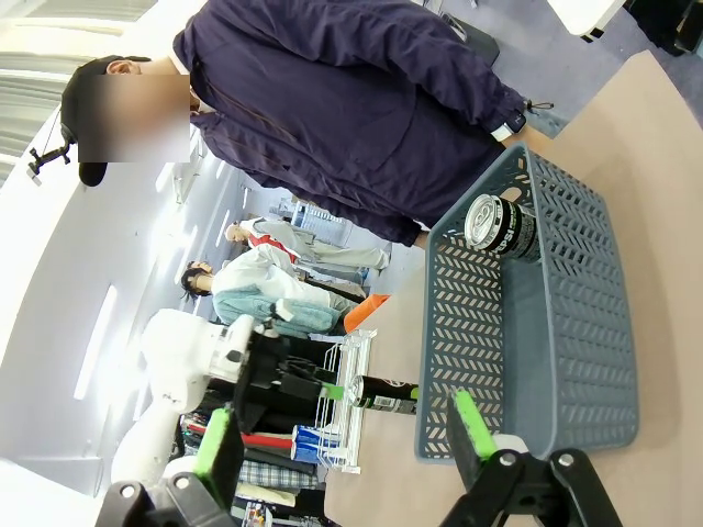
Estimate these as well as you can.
Camera distance of point (548, 482)?
0.083 metres

How far does the camera sit from point (520, 482)?
0.085 metres

is point (587, 471) further away than 0.12 metres from cam
No

Estimate the distance that separates point (520, 482) and point (548, 482).
0.008 metres

